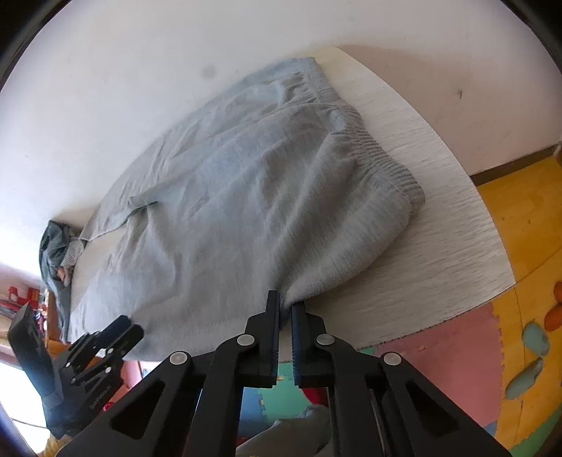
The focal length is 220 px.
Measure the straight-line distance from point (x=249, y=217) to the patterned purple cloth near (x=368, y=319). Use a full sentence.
This photo doesn't show any patterned purple cloth.
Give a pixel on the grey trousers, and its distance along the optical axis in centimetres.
(x=246, y=197), 16.6 centimeters
